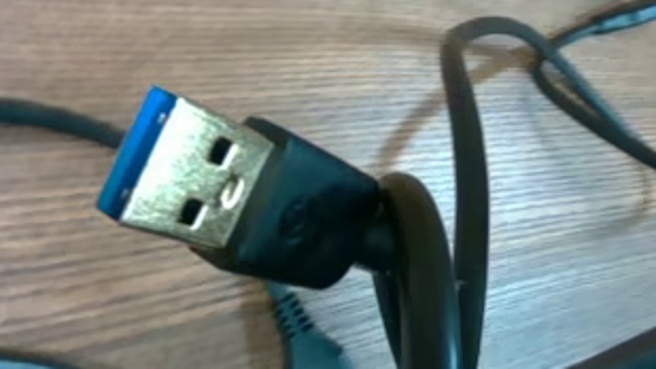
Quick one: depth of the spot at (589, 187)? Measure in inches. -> 11.5 in.
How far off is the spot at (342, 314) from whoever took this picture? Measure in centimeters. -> 22.4 cm.
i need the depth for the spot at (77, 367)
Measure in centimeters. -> 18.5 cm.
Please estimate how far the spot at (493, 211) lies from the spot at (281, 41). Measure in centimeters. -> 10.3 cm.
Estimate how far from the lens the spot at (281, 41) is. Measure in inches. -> 8.7 in.
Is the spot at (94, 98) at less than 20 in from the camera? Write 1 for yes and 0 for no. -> 1
